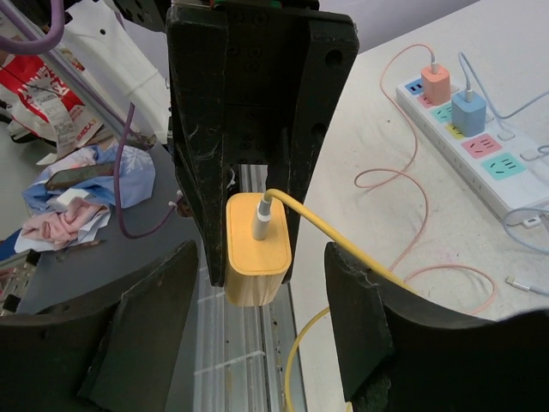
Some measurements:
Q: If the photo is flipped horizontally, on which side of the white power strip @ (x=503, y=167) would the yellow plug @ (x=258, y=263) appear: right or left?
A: right
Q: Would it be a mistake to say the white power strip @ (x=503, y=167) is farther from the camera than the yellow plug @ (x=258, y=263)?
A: no
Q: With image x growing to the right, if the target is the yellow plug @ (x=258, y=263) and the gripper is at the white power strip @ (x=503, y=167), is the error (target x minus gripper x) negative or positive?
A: negative
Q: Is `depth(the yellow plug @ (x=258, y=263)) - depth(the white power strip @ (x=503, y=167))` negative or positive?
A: negative
